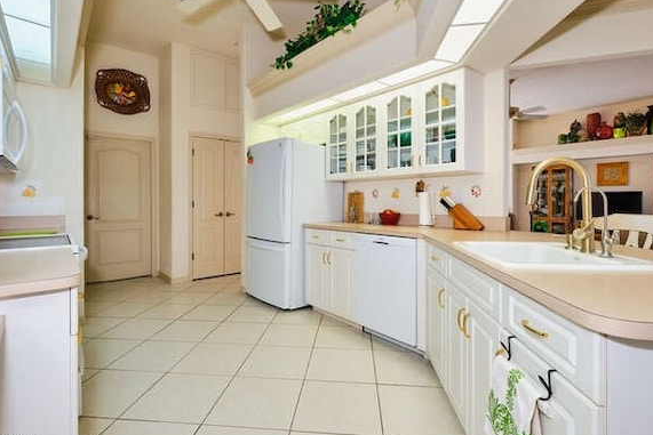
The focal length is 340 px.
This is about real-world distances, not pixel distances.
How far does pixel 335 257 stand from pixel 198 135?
284 cm

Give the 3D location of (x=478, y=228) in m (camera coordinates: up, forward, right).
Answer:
(-0.08, 2.53, 1.14)

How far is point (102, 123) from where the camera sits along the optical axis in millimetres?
4296

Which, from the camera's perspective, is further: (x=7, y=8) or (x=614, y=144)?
(x=614, y=144)

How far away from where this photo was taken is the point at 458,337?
1568 mm

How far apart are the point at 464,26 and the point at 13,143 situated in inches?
117

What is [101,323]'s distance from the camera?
298 centimetres

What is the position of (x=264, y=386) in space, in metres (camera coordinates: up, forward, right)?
(-0.99, 2.00, -0.36)

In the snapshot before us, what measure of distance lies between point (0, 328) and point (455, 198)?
2.71 meters

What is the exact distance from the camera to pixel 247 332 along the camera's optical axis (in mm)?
2805

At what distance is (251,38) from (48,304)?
3786 mm

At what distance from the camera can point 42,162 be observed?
123 inches

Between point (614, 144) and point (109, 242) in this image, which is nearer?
point (109, 242)

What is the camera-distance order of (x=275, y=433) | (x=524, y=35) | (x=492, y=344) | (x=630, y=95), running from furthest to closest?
1. (x=630, y=95)
2. (x=524, y=35)
3. (x=275, y=433)
4. (x=492, y=344)

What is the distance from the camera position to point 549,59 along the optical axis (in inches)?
89.6

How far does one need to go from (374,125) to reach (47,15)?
2.36 metres

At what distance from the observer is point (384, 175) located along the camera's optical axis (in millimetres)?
2964

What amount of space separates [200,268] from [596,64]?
565cm

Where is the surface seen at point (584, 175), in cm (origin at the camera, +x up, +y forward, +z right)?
(18, 144, 111)

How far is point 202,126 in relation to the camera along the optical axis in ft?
15.2

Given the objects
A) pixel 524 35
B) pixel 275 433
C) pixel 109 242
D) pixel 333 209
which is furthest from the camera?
pixel 109 242

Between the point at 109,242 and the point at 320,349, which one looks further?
the point at 109,242

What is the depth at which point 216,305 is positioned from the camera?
356 cm
